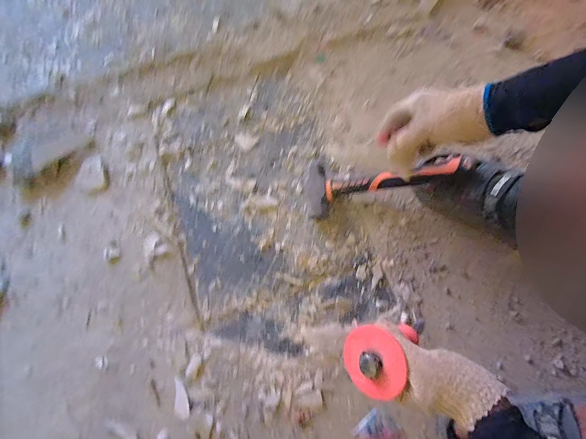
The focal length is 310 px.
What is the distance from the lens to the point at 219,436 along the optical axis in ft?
1.540

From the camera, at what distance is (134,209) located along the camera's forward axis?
1.921ft

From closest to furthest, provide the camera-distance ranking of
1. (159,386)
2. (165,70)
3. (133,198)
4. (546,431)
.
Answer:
(546,431) → (159,386) → (133,198) → (165,70)

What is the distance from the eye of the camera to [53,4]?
2.388ft

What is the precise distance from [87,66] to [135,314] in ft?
1.781

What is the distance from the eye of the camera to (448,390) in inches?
12.07

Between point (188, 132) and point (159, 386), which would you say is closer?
point (159, 386)

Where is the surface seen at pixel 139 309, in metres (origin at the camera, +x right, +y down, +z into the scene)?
(-0.261, 0.152, 0.529)

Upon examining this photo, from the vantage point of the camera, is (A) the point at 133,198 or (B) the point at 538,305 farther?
(A) the point at 133,198

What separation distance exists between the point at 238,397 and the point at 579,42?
3.136ft

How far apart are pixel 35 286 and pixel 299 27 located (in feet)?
2.362

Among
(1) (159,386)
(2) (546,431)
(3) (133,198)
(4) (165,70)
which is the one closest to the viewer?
(2) (546,431)

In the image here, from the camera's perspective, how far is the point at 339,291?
0.537 m

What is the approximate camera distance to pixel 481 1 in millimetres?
704

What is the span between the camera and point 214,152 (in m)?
0.625

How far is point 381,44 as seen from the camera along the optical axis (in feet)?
2.211

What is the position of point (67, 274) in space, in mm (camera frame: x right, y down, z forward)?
(-401, 99, 553)

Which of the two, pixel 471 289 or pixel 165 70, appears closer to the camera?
pixel 471 289

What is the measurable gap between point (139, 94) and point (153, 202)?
25.5cm

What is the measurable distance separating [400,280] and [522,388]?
233mm

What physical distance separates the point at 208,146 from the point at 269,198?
169 mm

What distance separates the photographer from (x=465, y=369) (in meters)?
0.314

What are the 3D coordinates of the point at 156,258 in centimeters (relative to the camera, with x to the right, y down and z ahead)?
(-24.4, 7.0, 55.3)
